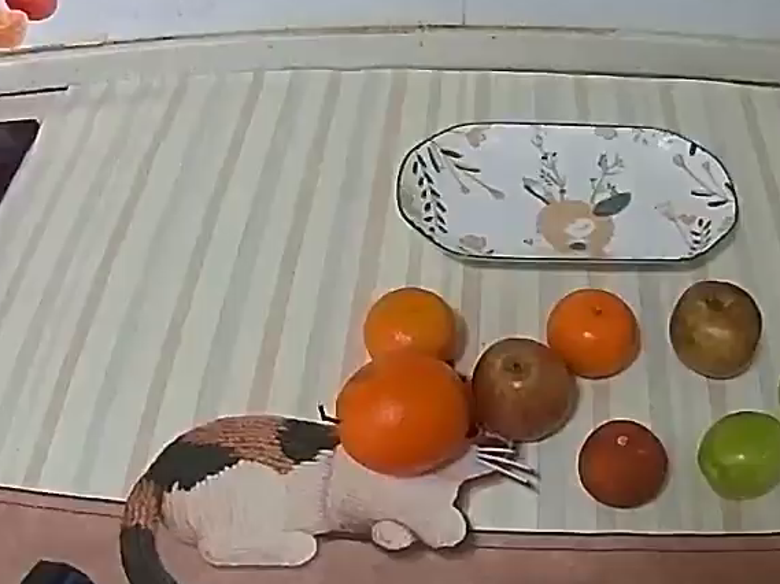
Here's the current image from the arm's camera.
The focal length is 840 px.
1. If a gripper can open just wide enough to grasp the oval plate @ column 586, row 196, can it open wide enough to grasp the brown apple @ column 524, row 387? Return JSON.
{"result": "yes"}
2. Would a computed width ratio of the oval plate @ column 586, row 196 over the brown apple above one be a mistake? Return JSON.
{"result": "no"}
